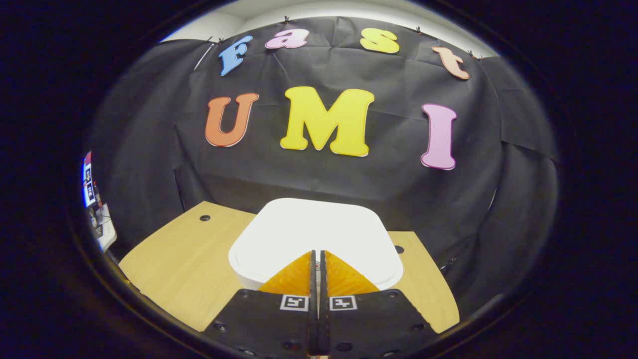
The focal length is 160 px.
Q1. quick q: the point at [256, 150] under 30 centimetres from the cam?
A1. No.

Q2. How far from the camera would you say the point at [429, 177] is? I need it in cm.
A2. 53.4 centimetres.

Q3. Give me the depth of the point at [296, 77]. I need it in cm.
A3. 51.6 centimetres.

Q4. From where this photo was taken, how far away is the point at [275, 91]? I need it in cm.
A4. 54.9 centimetres.

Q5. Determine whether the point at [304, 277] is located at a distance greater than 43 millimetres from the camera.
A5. Yes.

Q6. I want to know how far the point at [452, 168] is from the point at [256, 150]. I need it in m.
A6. 0.824 metres.

